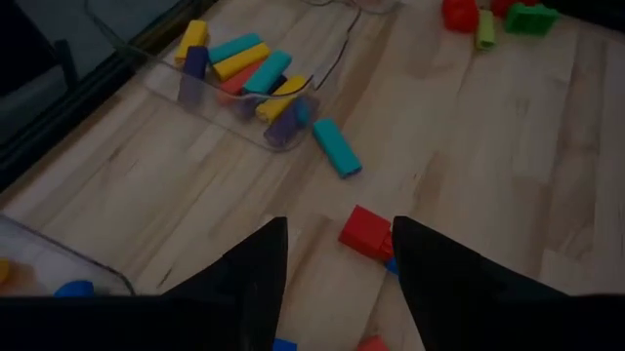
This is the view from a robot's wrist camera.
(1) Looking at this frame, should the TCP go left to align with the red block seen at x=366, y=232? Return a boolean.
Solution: false
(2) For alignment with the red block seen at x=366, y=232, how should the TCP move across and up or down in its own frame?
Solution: 3.7 centimetres right, then 9.1 centimetres down
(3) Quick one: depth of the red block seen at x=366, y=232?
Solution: roughly 29.2 centimetres
